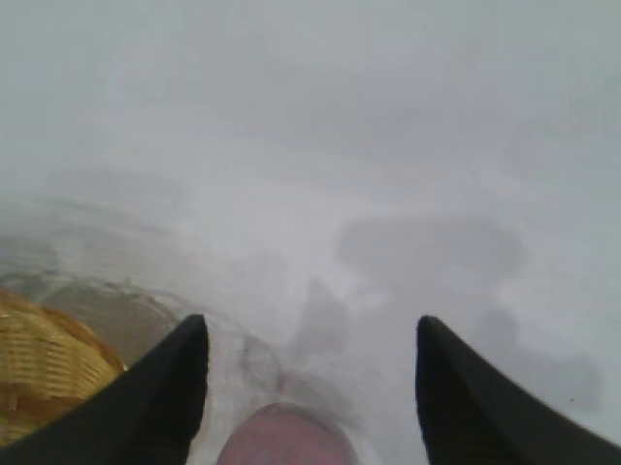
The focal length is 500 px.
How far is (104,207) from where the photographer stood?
26.7 centimetres

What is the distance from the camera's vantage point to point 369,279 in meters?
0.230

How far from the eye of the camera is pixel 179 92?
270 mm

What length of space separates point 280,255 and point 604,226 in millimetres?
143

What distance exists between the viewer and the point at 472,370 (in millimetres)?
94

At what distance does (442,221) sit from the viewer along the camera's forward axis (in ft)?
0.746

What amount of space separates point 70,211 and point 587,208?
255 mm

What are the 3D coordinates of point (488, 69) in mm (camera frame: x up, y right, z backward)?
(72, 82, -236)

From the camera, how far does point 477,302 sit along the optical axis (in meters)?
0.218

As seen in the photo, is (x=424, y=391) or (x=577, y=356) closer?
(x=424, y=391)

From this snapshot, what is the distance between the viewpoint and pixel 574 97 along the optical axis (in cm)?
22.5

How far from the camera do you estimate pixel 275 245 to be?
0.796 feet

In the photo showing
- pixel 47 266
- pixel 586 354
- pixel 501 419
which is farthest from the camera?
pixel 47 266

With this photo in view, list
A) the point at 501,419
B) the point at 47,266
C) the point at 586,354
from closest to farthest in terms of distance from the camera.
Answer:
the point at 501,419, the point at 586,354, the point at 47,266

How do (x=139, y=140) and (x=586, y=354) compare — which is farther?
(x=139, y=140)

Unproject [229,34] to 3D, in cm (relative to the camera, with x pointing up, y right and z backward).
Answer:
(10.2, -4.5, -27.1)

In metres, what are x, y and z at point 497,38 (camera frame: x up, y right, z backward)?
(0.087, 0.087, -0.238)

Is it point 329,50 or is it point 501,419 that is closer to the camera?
point 501,419

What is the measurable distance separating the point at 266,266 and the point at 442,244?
0.275ft

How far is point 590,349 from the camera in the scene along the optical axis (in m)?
0.206

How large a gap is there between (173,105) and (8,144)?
0.337ft

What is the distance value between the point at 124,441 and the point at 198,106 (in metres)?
0.218

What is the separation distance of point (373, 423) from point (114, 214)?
0.167m
